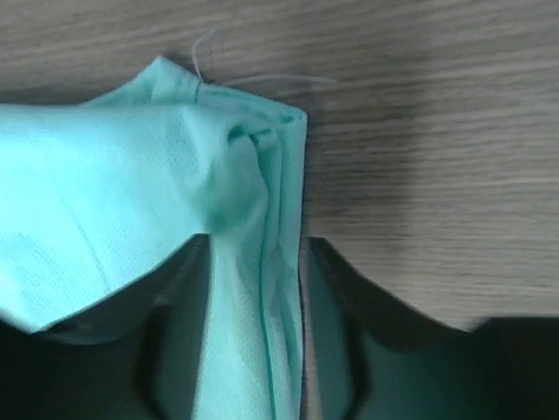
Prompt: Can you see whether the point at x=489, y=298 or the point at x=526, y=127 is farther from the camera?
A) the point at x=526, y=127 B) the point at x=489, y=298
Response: B

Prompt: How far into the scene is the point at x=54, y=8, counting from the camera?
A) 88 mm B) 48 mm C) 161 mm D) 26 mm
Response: C

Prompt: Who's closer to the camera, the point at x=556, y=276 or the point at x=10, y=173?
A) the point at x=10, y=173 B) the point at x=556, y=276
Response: B

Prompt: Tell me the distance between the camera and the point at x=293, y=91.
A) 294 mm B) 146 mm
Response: B

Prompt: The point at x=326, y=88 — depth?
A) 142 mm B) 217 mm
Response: A

